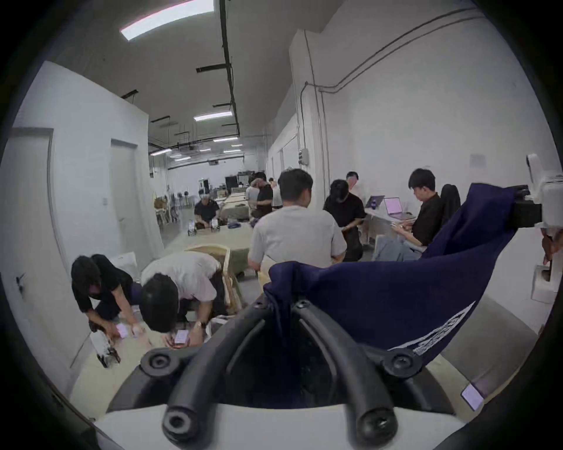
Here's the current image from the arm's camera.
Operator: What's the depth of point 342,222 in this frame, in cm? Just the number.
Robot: 195.8
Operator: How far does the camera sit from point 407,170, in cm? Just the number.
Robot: 175.0
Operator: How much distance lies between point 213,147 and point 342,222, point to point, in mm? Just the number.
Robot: 6161
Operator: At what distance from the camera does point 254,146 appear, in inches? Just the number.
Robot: 250.1
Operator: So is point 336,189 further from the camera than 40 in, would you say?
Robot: Yep.
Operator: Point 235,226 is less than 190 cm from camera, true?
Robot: Nope.
